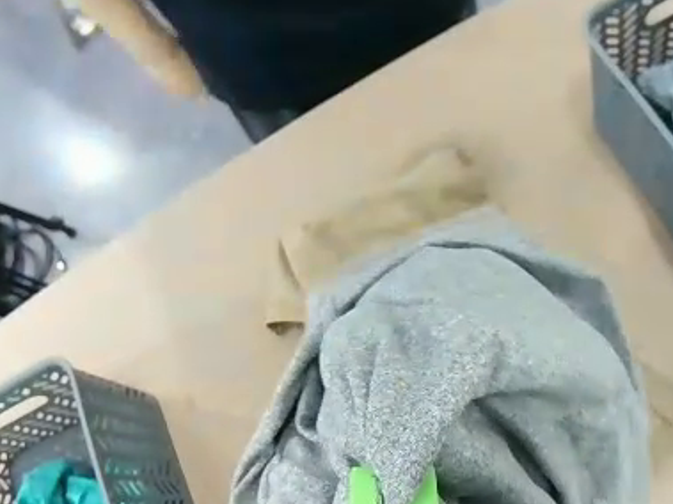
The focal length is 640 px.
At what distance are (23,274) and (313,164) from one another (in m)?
1.517

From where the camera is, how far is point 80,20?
2020 millimetres

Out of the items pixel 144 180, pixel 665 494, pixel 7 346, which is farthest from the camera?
pixel 144 180

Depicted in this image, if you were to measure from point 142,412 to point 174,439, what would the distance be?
0.139 feet

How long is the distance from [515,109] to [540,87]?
3.0 centimetres

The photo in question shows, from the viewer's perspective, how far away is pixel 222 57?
2.126 feet

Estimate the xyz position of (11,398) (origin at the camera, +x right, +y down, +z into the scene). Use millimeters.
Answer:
(-271, 117, 479)

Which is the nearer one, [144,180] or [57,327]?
[57,327]

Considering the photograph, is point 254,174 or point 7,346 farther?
point 7,346

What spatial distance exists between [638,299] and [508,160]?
155mm

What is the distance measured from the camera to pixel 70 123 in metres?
1.939

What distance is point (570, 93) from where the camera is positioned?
0.517m

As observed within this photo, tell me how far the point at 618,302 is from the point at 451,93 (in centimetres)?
23.1

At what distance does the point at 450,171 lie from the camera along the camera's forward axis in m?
0.487

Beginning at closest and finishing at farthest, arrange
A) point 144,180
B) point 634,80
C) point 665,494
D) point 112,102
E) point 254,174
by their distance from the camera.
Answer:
point 665,494, point 634,80, point 254,174, point 144,180, point 112,102

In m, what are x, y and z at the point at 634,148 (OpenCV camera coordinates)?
(0.215, -0.078, 0.431)

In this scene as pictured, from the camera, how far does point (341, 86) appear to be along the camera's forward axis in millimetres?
710

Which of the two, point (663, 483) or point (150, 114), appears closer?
point (663, 483)

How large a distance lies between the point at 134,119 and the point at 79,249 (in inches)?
16.39

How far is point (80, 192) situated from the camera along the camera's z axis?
1.837 meters

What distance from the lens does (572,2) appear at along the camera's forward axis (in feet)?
1.774

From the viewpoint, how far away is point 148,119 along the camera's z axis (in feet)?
5.995

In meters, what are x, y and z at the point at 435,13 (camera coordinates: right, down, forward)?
(0.109, -0.269, 0.685)
